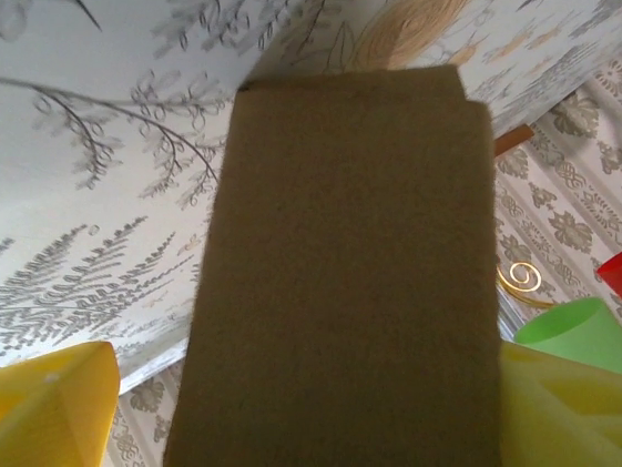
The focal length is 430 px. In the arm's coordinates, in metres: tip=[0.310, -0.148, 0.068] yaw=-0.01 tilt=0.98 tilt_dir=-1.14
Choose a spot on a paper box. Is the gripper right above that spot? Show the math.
Paper box: at (346, 268)
Going straight down, the gripper lands at: (160, 167)
Gap right in the picture: about 0.018 m
Gap up in the picture: about 0.026 m (measured in the arm's xy plane; from this camera angle, the point appears below the landing spot)
Picture right, in the arm's axes = (cos(yaw), sin(yaw)) = (cos(-0.01), sin(-0.01)) = (1.000, -0.010)
Picture up, in the arm's axes = (-sin(yaw), cos(yaw)) = (0.010, 1.000)
Move = gap right * picture right + gap up * picture up = 0.018 * (1.000, -0.010) + 0.026 * (0.010, 1.000) = (0.018, 0.026) m
Goal = tip + move = (0.310, -0.148) + (0.018, 0.026) = (0.328, -0.122) m
Distance to move = sqrt(0.018^2 + 0.026^2) = 0.032 m
Lined up (within 0.02 m)? 0.032 >= 0.02, so no
